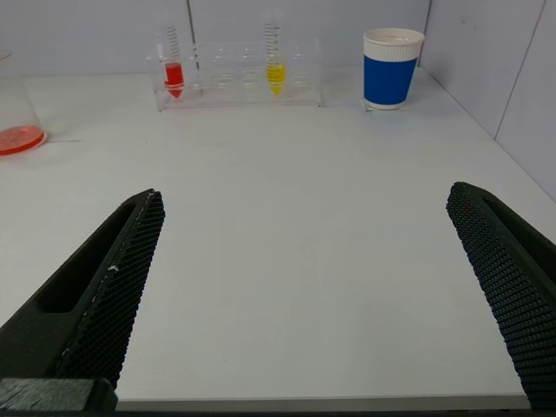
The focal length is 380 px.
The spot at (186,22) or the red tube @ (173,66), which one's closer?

the red tube @ (173,66)

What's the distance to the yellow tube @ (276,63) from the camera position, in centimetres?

52.1 centimetres

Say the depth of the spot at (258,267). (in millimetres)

295 millimetres

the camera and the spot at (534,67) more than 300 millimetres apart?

yep

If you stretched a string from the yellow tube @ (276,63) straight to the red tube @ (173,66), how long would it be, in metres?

0.143 metres

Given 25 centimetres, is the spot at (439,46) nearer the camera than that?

nope

